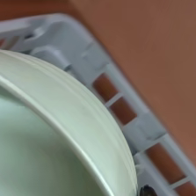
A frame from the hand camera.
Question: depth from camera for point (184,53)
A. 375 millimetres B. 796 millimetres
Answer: A

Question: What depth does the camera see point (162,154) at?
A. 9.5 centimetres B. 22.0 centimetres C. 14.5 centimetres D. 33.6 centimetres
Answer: D

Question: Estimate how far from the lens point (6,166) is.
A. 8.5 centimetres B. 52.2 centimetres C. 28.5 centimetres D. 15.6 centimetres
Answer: D

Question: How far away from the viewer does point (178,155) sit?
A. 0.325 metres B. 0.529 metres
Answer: A

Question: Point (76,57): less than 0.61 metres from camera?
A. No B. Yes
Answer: B

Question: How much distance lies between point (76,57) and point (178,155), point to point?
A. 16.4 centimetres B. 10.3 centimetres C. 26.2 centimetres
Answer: A

